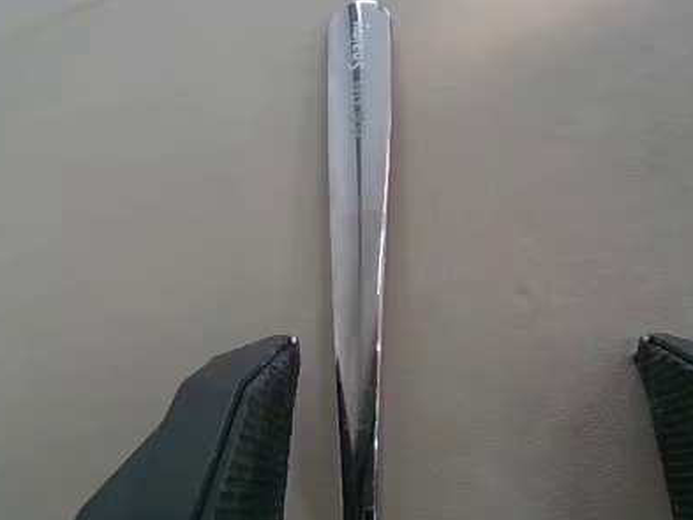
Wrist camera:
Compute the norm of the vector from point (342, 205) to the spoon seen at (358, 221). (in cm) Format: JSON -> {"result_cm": 0.4}
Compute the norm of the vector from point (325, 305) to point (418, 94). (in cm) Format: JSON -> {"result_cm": 4.5}
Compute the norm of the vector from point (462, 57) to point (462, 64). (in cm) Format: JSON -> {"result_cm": 0.2}
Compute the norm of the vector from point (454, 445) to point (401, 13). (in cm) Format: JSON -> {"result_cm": 8.6}
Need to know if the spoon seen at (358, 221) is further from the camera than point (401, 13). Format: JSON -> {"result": false}
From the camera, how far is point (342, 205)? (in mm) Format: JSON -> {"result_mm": 116}
